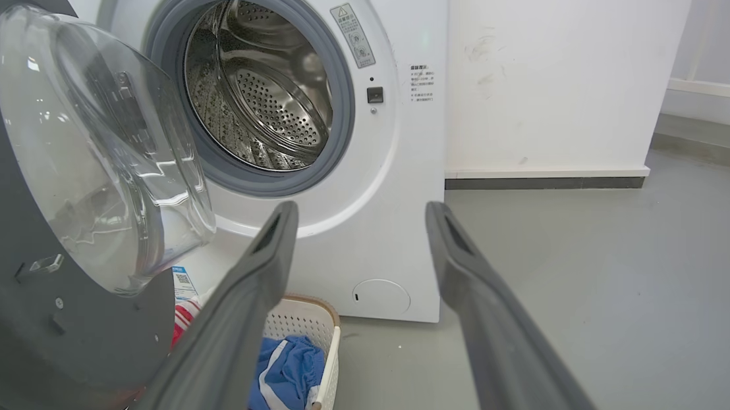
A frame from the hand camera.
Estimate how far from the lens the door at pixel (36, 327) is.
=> 0.174 m
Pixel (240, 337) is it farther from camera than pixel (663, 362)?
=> no
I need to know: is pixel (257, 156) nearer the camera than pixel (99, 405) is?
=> no
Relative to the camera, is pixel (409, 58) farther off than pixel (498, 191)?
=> no
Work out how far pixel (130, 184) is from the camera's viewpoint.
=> 0.275 m
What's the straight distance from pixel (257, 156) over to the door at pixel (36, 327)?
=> 0.713 m
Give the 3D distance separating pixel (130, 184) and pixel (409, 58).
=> 0.335 m
